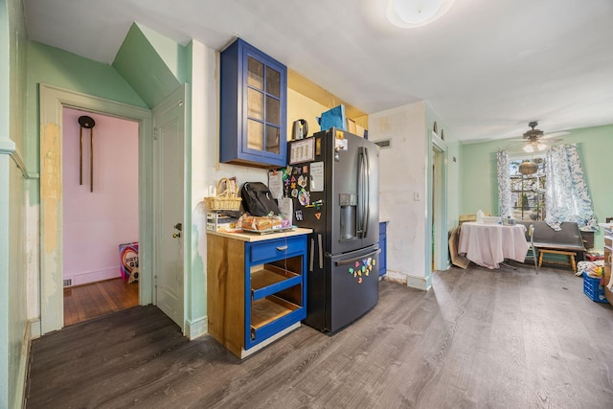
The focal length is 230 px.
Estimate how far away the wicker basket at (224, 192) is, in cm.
189.5
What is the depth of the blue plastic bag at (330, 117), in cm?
255.3
